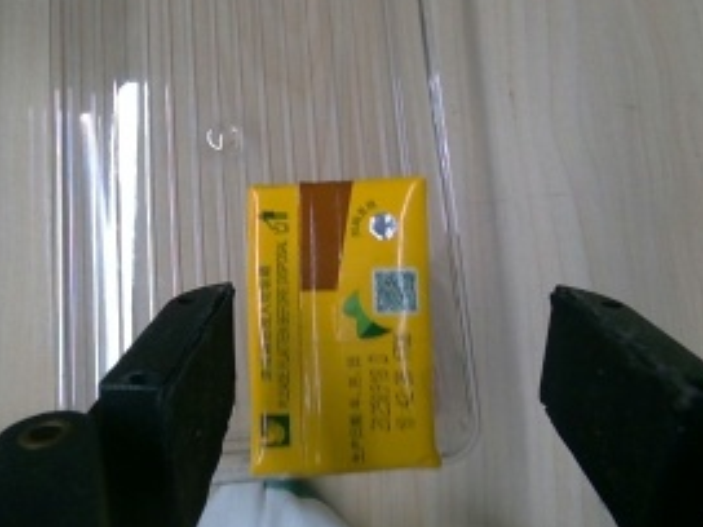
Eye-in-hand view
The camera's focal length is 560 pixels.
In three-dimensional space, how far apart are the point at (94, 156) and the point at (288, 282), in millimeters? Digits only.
167
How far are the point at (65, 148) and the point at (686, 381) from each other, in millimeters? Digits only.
252
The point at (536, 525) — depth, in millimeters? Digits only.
220
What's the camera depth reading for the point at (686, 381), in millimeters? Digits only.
68
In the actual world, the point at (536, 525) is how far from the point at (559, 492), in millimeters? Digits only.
16
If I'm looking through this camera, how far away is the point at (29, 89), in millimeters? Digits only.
251
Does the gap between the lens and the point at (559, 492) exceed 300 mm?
No.
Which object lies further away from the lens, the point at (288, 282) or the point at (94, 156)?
point at (94, 156)
